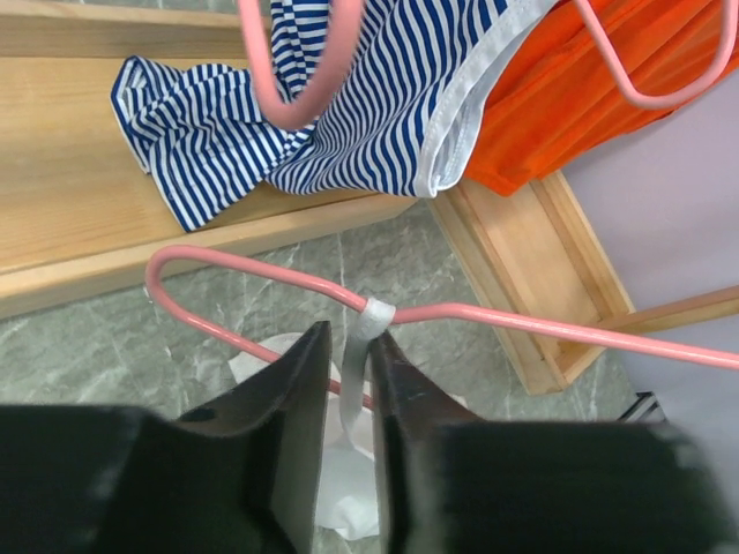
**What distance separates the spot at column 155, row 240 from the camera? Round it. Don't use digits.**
sixteen inches

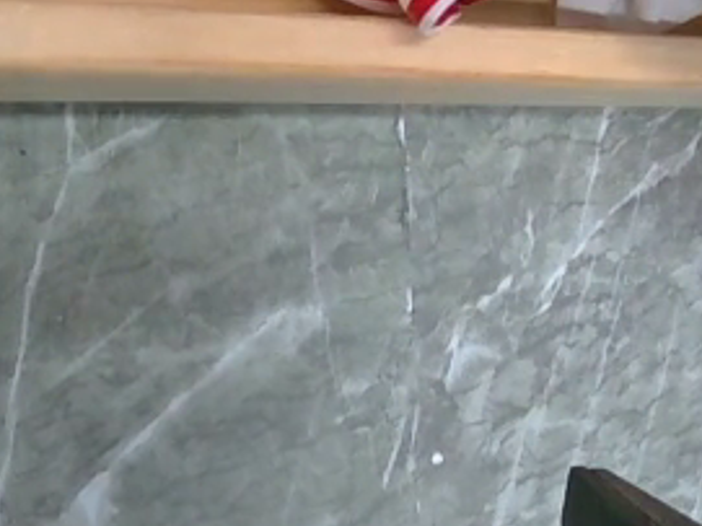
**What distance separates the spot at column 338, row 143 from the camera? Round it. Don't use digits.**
thirteen inches

